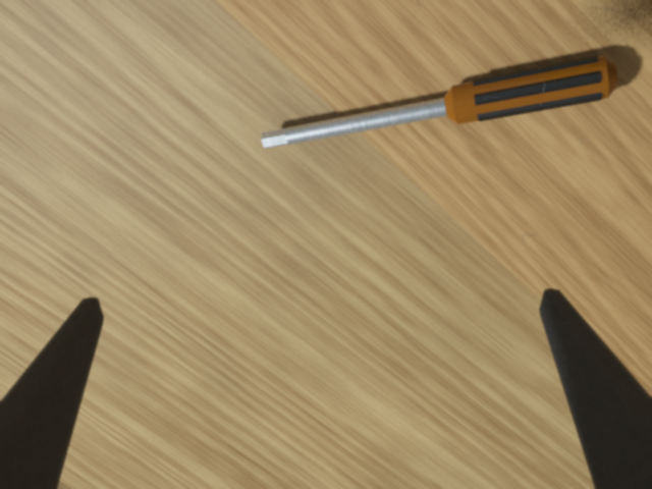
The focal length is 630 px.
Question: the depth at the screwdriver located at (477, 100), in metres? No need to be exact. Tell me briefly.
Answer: The estimated depth of the screwdriver located at (477, 100) from the camera is 0.20 m.

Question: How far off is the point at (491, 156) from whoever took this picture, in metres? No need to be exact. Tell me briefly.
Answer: The depth of the point at (491, 156) is 0.23 m.

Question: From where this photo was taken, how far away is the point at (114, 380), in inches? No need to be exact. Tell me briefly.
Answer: The distance between the lens and the point at (114, 380) is 14 in.

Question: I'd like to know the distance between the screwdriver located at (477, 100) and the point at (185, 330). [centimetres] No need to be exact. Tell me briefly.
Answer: The straight-line distance between the screwdriver located at (477, 100) and the point at (185, 330) is 18 cm.

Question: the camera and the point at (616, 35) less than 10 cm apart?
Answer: No

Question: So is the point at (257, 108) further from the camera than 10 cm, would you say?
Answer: Yes

